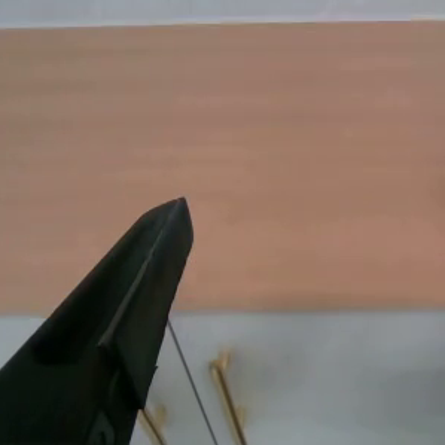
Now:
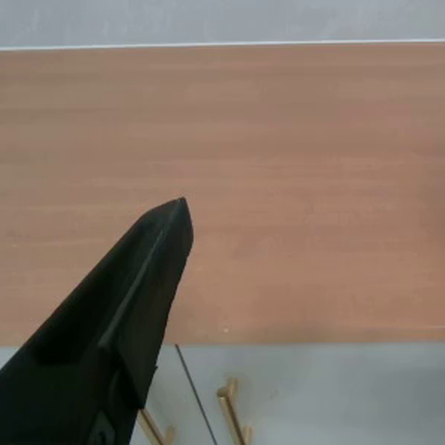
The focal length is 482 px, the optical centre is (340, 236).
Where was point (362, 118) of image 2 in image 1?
[363, 90]
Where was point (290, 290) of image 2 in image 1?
[288, 257]
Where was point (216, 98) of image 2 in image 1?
[212, 72]
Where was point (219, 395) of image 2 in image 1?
[211, 368]
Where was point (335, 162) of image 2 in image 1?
[335, 133]
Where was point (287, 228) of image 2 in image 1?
[285, 195]
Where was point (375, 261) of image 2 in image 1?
[378, 227]
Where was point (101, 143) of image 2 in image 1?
[93, 115]
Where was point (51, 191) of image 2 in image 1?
[38, 160]
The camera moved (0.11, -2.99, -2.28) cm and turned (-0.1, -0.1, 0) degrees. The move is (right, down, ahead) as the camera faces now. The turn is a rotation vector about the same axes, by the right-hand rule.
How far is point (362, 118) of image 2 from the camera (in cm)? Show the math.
Match in image 1: (363, 90)
Lens distortion: small
With the camera's turn undone = (363, 90) rotated by (0.1, 0.1, 0) degrees = (364, 89)
Disparity in y = 89 - 118 = -29 px
Pixels from centre = 89 - 236 = -147 px
Depth = (focal length * move down - pixels from centre * move ahead) / disparity = (482 * (-2.99) - (-147) * (-2.28)) / (-29) = (-1441.18 - 335.16) / (-29) = -1776.34 / (-29) = 61.3 cm
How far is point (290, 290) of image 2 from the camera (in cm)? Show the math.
Match in image 1: (288, 257)
Lens distortion: small
With the camera's turn undone = (288, 257) rotated by (0.1, 0.1, 0) degrees = (289, 256)
Disparity in y = 256 - 290 = -34 px
Pixels from centre = 256 - 236 = 20 px
Depth = (focal length * move down - pixels from centre * move ahead) / disparity = (482 * (-2.99) - 20 * (-2.28)) / (-34) = (-1441.18 - (-45.6)) / (-34) = -1395.58 / (-34) = 41.0 cm
